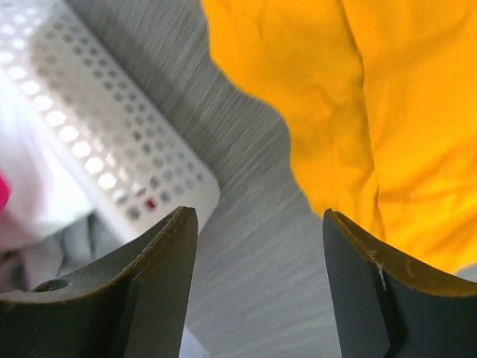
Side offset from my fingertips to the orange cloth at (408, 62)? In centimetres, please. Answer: right 6.9
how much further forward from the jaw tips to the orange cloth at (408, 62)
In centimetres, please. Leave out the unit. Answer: 6.3
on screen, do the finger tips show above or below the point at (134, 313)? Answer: above
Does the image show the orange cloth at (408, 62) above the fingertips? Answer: yes
